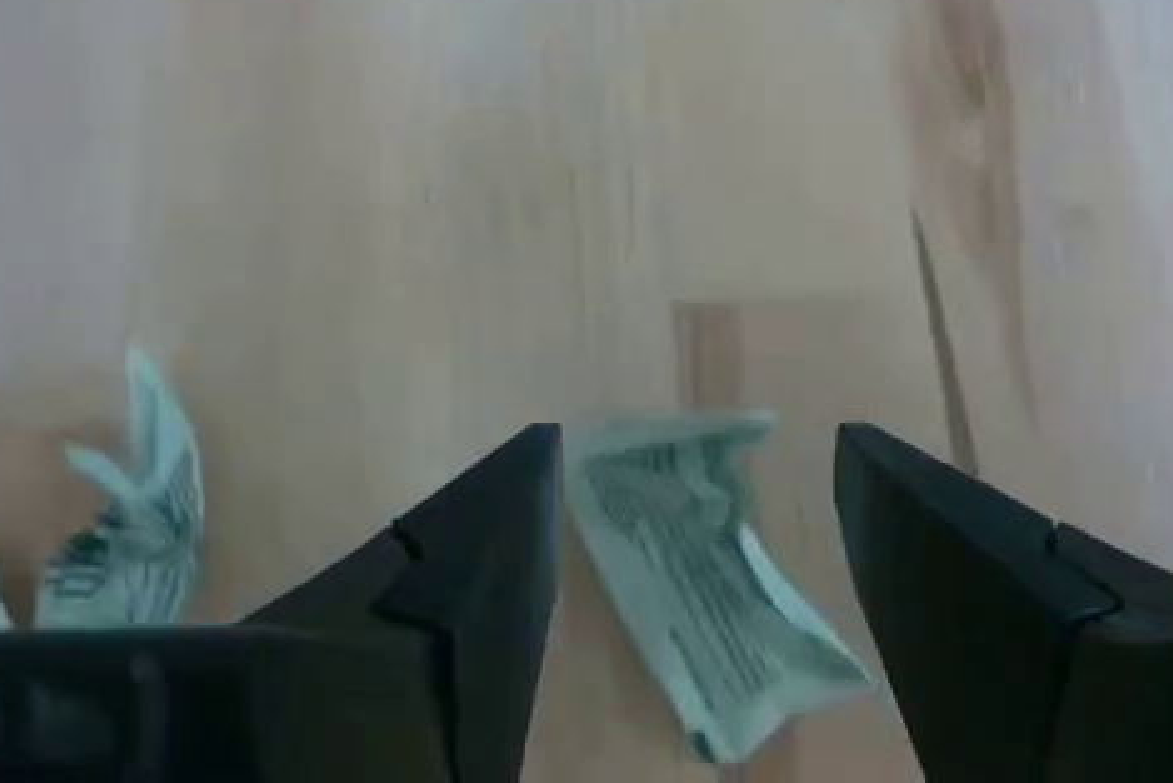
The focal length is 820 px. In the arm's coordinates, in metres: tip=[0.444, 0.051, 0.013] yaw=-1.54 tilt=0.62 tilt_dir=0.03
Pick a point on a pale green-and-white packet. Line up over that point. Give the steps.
Pale green-and-white packet: pixel (749, 659)
Where the gripper would land: (713, 478)
Error right in the picture: about 0.005 m
Error up in the picture: about -0.026 m
Picture right, in the arm's axes = (cos(yaw), sin(yaw)) = (cos(-1.54), sin(-1.54)) = (0.031, -1.000)
Picture up, in the arm's axes = (-sin(yaw), cos(yaw)) = (1.000, 0.031)
Move = error right * picture right + error up * picture up = 0.005 * (0.031, -1.000) + (-0.026) * (1.000, 0.031) = (-0.026, -0.006) m
Target = tip + move = (0.444, 0.051) + (-0.026, -0.006) = (0.418, 0.045) m
Length of the move = sqrt((-0.026)^2 + (-0.006)^2) = 0.027 m
Lined up before moving (within 0.02 m)? 0.027 >= 0.02, so no
